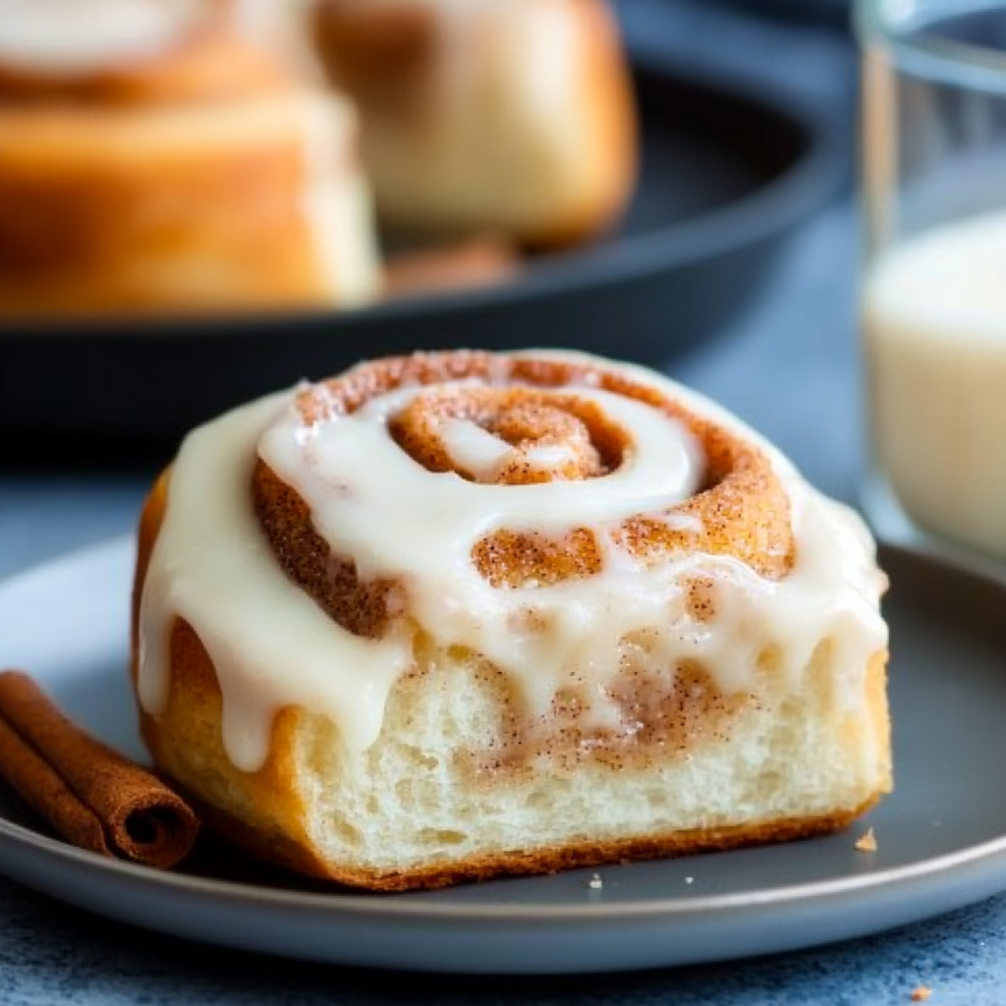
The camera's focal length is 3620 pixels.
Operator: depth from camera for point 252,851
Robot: 0.426 m
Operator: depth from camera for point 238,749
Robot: 0.419 m
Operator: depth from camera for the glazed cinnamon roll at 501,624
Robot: 0.419 m
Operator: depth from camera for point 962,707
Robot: 0.466 m
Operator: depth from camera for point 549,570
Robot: 0.425 m
